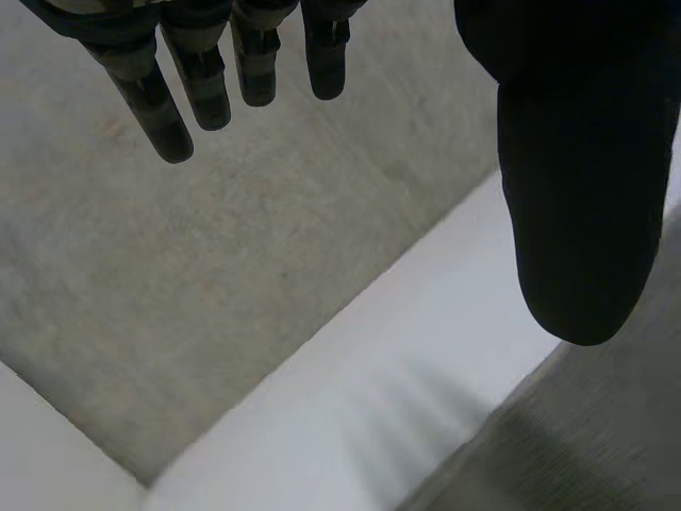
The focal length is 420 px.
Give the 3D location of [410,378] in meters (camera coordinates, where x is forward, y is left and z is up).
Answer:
(0.364, -0.060, -0.104)

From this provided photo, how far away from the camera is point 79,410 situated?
0.589m

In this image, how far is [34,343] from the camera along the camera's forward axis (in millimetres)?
570

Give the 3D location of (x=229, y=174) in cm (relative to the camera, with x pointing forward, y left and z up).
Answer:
(61.0, 16.4, 12.4)

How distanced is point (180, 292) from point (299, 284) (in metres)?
0.174

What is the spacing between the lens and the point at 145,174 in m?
0.585

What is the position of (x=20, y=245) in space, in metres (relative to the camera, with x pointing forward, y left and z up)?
(0.557, 0.432, 0.018)

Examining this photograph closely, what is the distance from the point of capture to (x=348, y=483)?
0.307 meters

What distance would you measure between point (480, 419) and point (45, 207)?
59.7cm

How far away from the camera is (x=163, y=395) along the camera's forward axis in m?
0.614

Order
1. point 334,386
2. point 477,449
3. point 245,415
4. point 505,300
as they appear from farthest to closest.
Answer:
point 245,415
point 334,386
point 505,300
point 477,449

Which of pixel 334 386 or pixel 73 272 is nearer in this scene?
pixel 334 386

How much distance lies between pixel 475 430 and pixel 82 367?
0.557m

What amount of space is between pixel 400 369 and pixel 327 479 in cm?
11.3

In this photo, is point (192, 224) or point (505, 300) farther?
point (192, 224)

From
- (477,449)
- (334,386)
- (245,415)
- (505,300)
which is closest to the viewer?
(477,449)

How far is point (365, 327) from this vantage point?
531mm

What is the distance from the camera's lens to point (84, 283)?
579 mm

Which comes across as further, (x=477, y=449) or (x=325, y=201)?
(x=325, y=201)

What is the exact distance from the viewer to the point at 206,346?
0.622 metres

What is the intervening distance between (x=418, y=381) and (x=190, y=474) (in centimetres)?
36.2

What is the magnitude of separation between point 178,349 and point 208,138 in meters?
0.311

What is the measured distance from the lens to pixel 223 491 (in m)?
0.434
